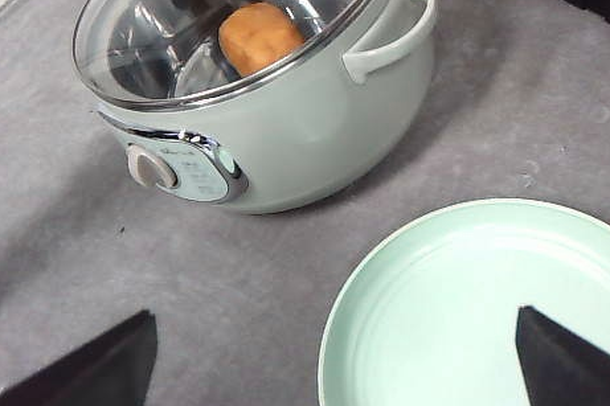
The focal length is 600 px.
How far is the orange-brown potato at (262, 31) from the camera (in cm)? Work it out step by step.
Physical size ≈ 5.7 cm
Opposite edges: (225, 56), (286, 16)
Size in the image = √((286 − 225)² + (56 − 16)²) = 73 px
Depth = focal length × physical size ÷ size in the image = 600 × 5.7 ÷ 73 = 46.8 cm
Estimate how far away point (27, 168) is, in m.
0.597
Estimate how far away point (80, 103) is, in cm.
63.4
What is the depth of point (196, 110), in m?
0.349
